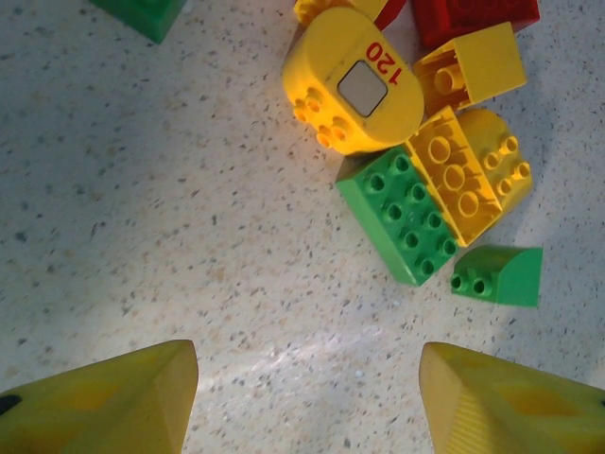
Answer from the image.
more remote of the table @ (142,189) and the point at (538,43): The point at (538,43)
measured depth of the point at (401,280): 7.5 in
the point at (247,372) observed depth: 6.7 in
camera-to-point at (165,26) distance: 5.8 in
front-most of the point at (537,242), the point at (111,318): The point at (111,318)
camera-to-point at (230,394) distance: 6.6 in
